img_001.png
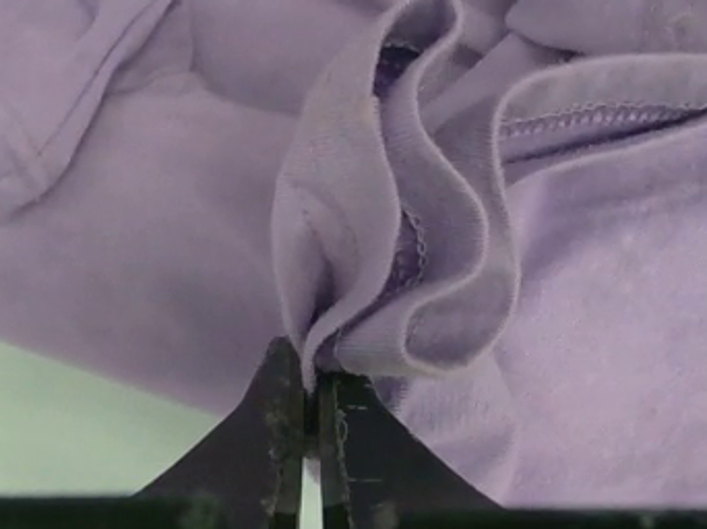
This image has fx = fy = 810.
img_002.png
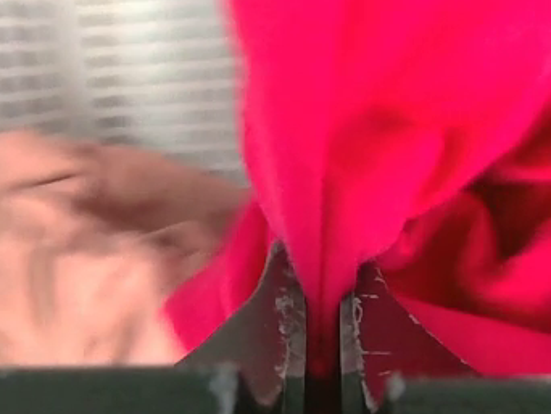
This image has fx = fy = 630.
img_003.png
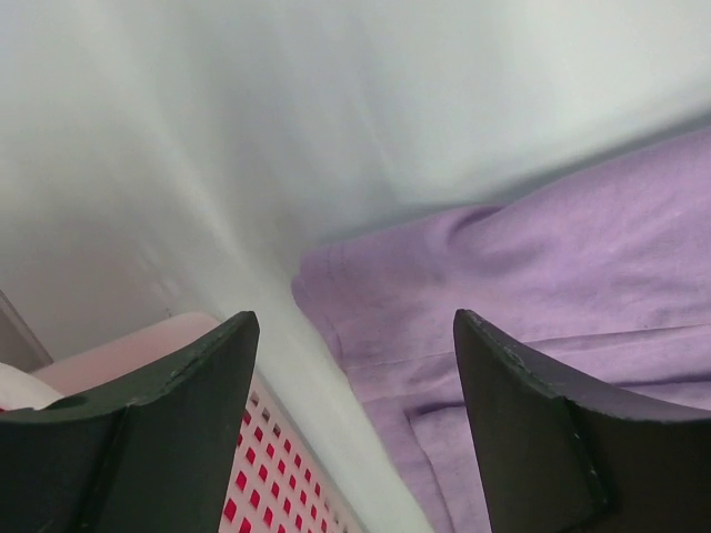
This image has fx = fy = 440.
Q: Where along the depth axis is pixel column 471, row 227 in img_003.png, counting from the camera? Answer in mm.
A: 169 millimeters.
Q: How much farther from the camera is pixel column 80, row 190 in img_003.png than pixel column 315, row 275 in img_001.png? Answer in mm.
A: 76 millimeters.
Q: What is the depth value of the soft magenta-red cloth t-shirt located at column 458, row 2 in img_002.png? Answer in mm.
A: 147 millimeters.
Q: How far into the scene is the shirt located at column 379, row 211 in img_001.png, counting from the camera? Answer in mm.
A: 127 millimeters.
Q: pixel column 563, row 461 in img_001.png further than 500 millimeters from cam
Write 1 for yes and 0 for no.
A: 0
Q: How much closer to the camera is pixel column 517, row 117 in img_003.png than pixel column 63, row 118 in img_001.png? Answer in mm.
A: 60 millimeters.
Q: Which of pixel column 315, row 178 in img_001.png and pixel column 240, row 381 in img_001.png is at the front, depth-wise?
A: Pixel column 315, row 178 in img_001.png.
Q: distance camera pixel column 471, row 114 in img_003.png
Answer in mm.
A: 153 millimeters.
